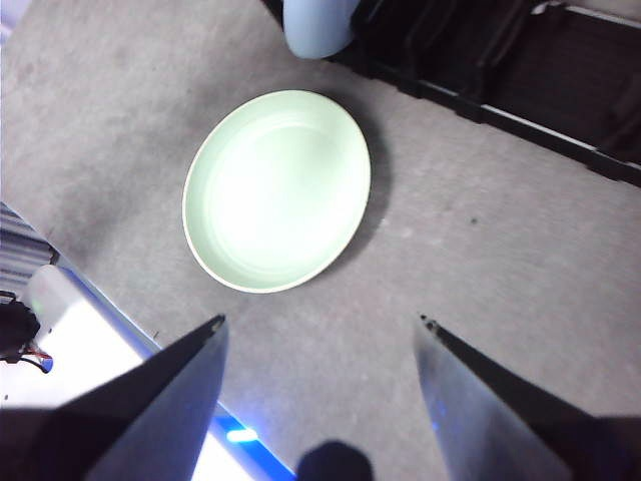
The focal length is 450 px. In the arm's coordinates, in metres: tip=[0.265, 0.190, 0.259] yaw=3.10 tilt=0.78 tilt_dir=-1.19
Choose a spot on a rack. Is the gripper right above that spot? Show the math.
Rack: at (501, 60)
Going straight down, the gripper lands at: (442, 368)
Offset right in the picture ≈ 0.068 m
Offset up in the picture ≈ 0.245 m
Picture right, in the arm's axes = (cos(yaw), sin(yaw)) = (cos(3.10), sin(3.10)) = (-0.999, 0.042)
Picture up, in the arm's axes = (-sin(yaw), cos(yaw)) = (-0.042, -0.999)
Move = offset right · picture right + offset up · picture up = 0.068 · (-0.999, 0.042) + 0.245 · (-0.042, -0.999) = (-0.078, -0.242) m
Goal = tip + move = (0.265, 0.190) + (-0.078, -0.242) = (0.187, -0.052) m
Length of the move = √((-0.078)² + (-0.242)²) = 0.254 m
Lined up (within 0.02 m)? 0.254 ≥ 0.02, so no
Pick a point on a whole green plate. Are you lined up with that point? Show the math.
Whole green plate: at (277, 191)
Going straight down, the gripper lands at: (442, 368)
Offset right in the picture ≈ -0.147 m
Offset up in the picture ≈ 0.168 m
Picture right, in the arm's axes = (cos(yaw), sin(yaw)) = (cos(3.10), sin(3.10)) = (-0.999, 0.042)
Picture up, in the arm's axes = (-sin(yaw), cos(yaw)) = (-0.042, -0.999)
Move = offset right · picture right + offset up · picture up = -0.147 · (-0.999, 0.042) + 0.168 · (-0.042, -0.999) = (0.140, -0.174) m
Goal = tip + move = (0.265, 0.190) + (0.140, -0.174) = (0.405, 0.016) m
Length of the move = √(0.140² + (-0.174)²) = 0.223 m
Lined up (within 0.02 m)? 0.223 ≥ 0.02, so no
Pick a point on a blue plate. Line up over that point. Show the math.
Blue plate: at (315, 28)
Going straight down, the gripper lands at: (442, 368)
Offset right in the picture ≈ -0.074 m
Offset up in the picture ≈ 0.271 m
Picture right, in the arm's axes = (cos(yaw), sin(yaw)) = (cos(3.10), sin(3.10)) = (-0.999, 0.042)
Picture up, in the arm's axes = (-sin(yaw), cos(yaw)) = (-0.042, -0.999)
Move = offset right · picture right + offset up · picture up = -0.074 · (-0.999, 0.042) + 0.271 · (-0.042, -0.999) = (0.063, -0.274) m
Goal = tip + move = (0.265, 0.190) + (0.063, -0.274) = (0.328, -0.084) m
Length of the move = √(0.063² + (-0.274)²) = 0.281 m
Lined up before the move (within 0.02 m)? 0.281 ≥ 0.02, so no
